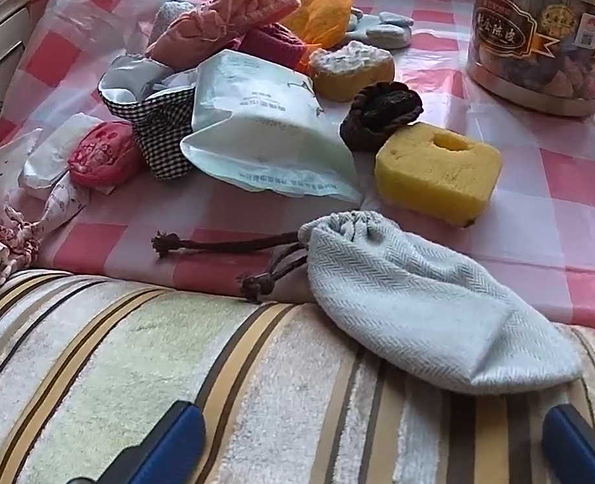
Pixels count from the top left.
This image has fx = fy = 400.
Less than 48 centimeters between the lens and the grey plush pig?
not in frame
Locate the striped cushion and estimate the distance from the camera (centimetres).
column 304, row 458, 9.9 centimeters
What's the camera depth reading for the grey drawstring pouch in centimetres? Digits only.
12.7
Estimate how far from the lens the pale green packet is. (Unit: centimetres) Digits only.
21.0
Estimate how far the yellow sponge at column 437, row 172 lies from pixel column 462, row 172 in the physical scene. (Unit: centimetres) Digits only.
1.4
